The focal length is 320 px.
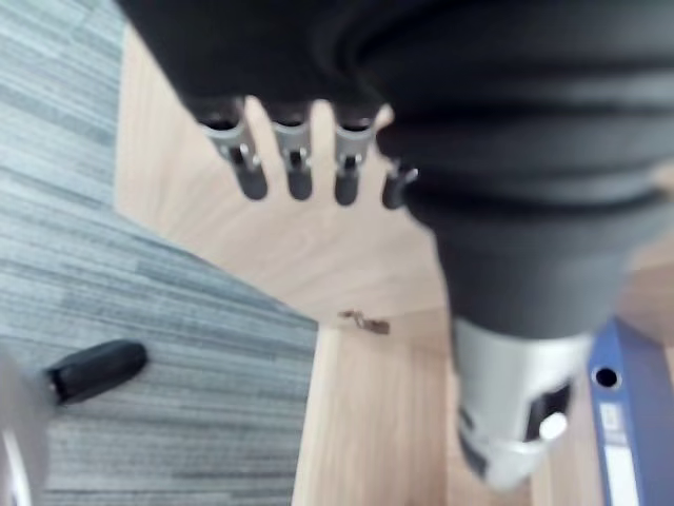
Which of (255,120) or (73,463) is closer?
(255,120)

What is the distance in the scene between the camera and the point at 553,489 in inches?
11.60

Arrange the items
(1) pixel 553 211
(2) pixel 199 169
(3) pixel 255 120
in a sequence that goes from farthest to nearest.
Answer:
1. (2) pixel 199 169
2. (3) pixel 255 120
3. (1) pixel 553 211

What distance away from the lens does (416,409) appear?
0.716 meters

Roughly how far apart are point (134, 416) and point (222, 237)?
1.031ft

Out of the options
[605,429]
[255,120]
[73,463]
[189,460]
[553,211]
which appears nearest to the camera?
[553,211]

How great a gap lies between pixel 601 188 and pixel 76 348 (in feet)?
2.023

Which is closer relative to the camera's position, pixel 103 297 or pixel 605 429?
pixel 605 429

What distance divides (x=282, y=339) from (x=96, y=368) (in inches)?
11.87

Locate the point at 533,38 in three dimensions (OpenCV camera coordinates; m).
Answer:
(0.028, -0.033, 0.046)

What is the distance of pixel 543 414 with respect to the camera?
4.24 inches

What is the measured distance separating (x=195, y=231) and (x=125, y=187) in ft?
0.312

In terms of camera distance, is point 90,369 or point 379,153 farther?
point 90,369

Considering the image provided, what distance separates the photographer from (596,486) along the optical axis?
1.134 ft

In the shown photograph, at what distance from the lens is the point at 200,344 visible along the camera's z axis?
1.852 feet

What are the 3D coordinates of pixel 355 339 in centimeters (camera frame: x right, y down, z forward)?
(2.3, 16.7, 67.2)

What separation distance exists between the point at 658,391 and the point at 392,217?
1.479 feet

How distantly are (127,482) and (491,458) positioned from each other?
55.7cm

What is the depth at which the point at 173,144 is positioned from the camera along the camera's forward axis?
298mm

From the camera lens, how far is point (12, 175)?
473 millimetres

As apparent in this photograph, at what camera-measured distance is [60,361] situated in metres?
0.451

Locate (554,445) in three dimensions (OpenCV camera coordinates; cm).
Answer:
(20.9, 18.4, 31.5)

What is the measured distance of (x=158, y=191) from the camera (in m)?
0.382
